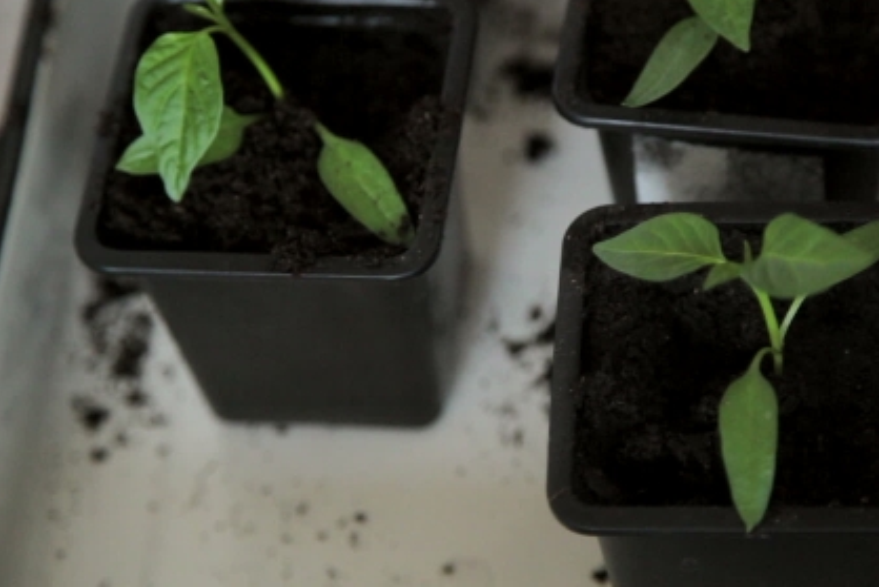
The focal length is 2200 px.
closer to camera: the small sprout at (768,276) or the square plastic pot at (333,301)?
small sprout
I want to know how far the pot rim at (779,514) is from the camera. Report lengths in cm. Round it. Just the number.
38
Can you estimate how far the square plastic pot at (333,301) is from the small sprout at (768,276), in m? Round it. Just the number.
0.10
